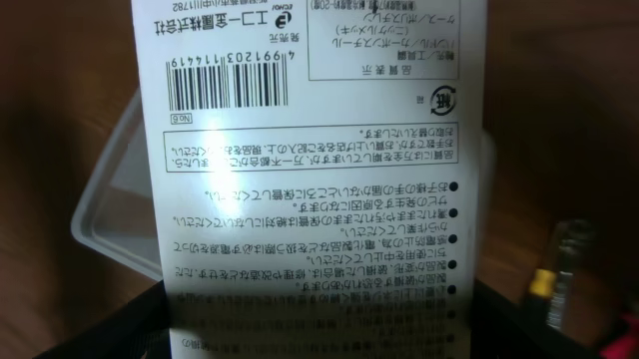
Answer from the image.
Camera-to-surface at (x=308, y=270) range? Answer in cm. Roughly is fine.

7 cm

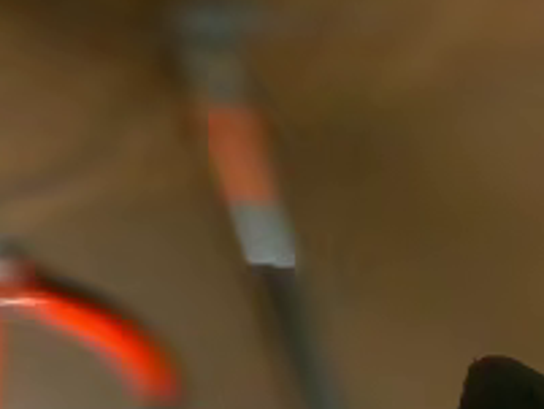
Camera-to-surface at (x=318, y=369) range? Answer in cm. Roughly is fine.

35 cm

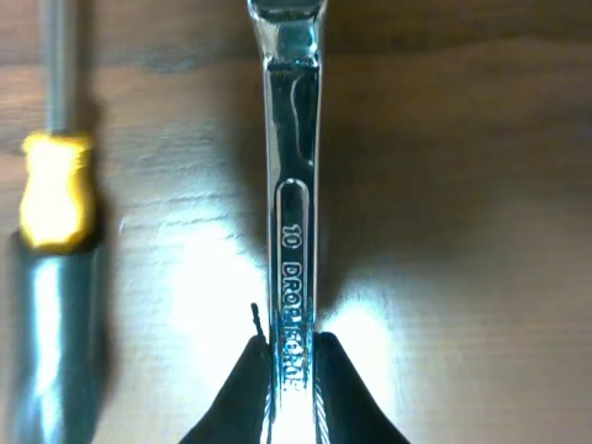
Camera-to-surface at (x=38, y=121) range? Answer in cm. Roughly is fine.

9 cm

